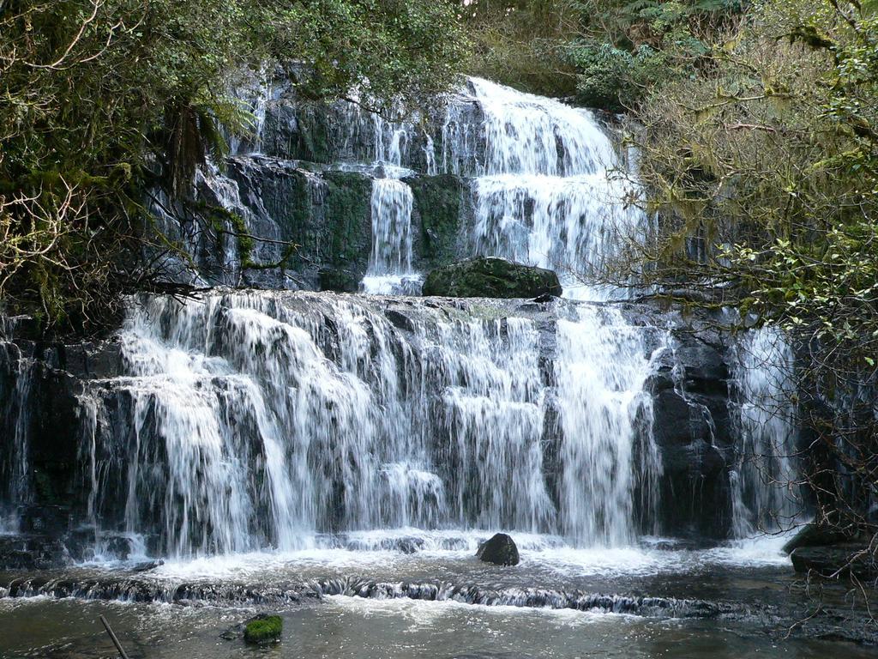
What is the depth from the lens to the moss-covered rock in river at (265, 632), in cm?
872.7
